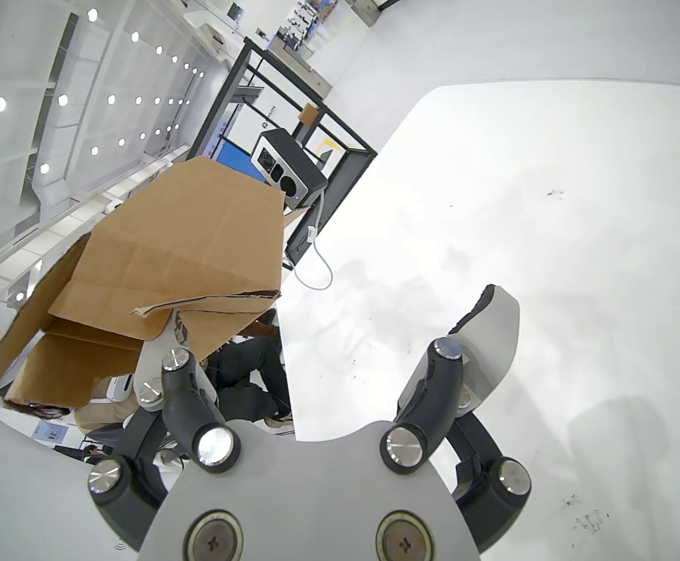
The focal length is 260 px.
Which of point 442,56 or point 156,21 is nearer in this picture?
point 442,56

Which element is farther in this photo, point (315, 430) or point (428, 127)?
point (428, 127)

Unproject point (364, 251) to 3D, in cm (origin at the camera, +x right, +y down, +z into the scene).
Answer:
(7.5, -4.5, 46.3)

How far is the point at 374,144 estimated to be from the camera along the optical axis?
192.5cm

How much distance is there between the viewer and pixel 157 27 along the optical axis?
13.625 ft

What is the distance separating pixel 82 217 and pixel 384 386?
19.589 ft

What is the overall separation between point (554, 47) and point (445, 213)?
4.498ft

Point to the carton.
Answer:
(175, 250)

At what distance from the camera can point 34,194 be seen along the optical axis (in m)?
4.119

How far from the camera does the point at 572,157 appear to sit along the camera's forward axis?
0.737 ft

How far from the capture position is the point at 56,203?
14.427 feet

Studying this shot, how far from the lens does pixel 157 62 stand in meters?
4.564

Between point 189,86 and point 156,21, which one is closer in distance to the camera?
point 156,21

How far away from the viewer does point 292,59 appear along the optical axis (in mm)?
3319

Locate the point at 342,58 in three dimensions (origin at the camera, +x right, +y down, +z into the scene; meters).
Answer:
(0.329, -3.328, 3.708)

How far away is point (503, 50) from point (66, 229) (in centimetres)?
597.7

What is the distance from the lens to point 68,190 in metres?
4.598

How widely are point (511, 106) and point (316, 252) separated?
0.443m
